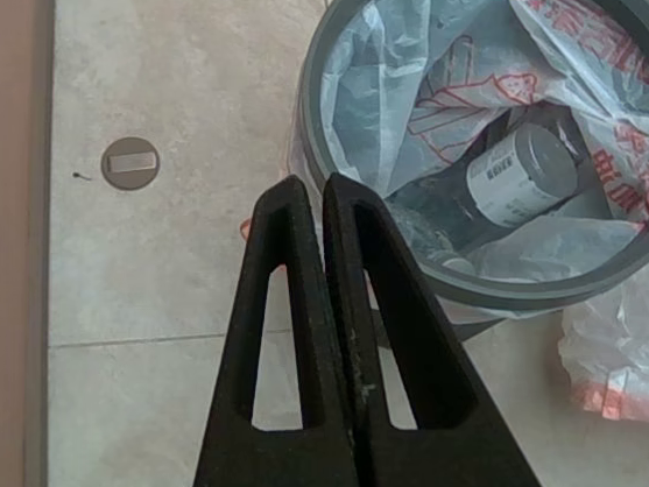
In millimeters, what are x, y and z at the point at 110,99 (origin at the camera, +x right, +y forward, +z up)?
(-225, 771, 150)

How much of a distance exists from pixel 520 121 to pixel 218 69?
1.167 ft

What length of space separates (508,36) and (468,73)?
38 mm

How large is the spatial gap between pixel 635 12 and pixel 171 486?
516mm

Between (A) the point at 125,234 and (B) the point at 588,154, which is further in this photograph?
(A) the point at 125,234

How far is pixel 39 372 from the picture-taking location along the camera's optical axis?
0.630 meters

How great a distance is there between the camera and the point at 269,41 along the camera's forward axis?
0.830 meters

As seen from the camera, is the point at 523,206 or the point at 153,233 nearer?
the point at 523,206

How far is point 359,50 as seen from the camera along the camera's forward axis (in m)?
0.516

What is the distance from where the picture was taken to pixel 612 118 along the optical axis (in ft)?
1.761

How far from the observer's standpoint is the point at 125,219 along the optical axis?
0.724 m

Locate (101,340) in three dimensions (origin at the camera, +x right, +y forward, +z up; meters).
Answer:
(-0.205, 0.677, -0.088)

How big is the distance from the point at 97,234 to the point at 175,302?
0.331ft

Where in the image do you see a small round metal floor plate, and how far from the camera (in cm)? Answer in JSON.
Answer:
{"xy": [131, 164], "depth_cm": 74.7}

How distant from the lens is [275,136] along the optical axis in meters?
0.787

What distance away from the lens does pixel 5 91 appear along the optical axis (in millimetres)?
615

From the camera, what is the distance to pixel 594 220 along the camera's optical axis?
0.517 meters

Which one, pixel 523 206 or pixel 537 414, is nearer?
pixel 523 206
